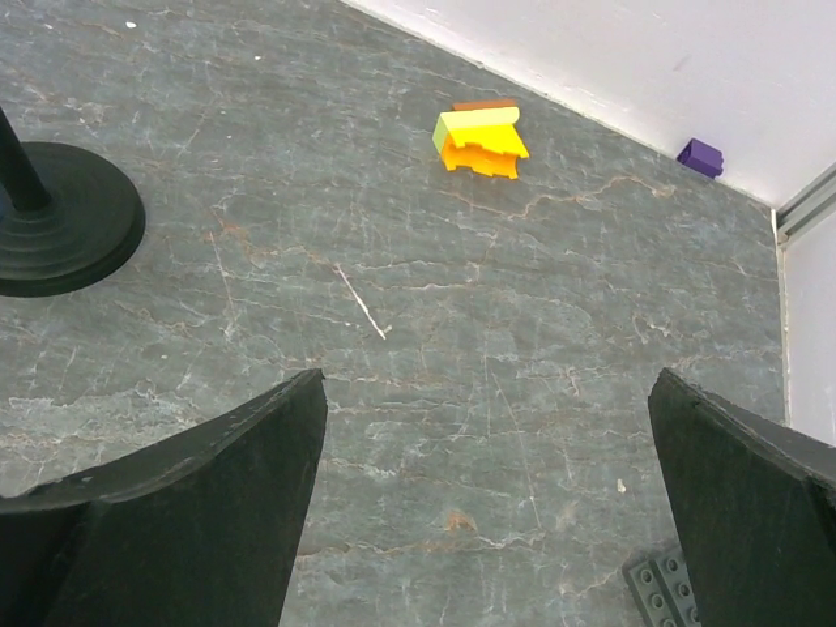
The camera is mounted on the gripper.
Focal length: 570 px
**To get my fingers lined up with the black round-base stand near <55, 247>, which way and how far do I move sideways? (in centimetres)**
Measured left/right from the fingertips, the black round-base stand near <55, 247> sits 26.6 centimeters left.

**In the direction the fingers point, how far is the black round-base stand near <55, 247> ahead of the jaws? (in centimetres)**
The black round-base stand near <55, 247> lies ahead of the gripper tips, along the gripper axis, by 16.6 centimeters.

